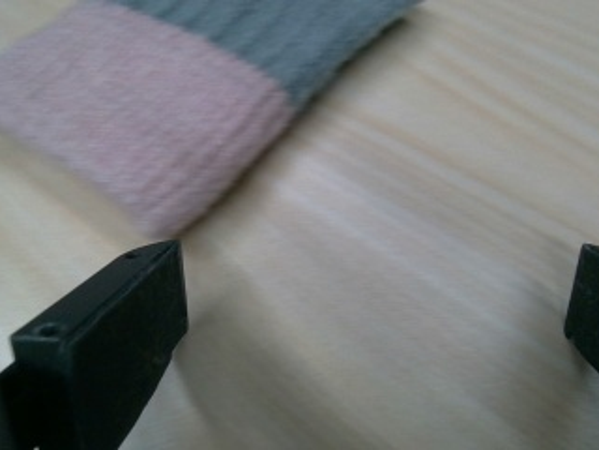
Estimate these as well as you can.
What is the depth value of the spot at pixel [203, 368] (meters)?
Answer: 0.097 meters.
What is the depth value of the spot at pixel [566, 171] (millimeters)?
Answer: 110 millimeters.
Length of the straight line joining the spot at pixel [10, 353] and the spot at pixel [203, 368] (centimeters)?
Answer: 4.7 centimeters.
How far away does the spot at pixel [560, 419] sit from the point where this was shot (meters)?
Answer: 0.084 meters.
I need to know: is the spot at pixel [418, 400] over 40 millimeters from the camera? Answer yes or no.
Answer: Yes.
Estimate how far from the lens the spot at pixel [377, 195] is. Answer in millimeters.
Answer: 113 millimeters.
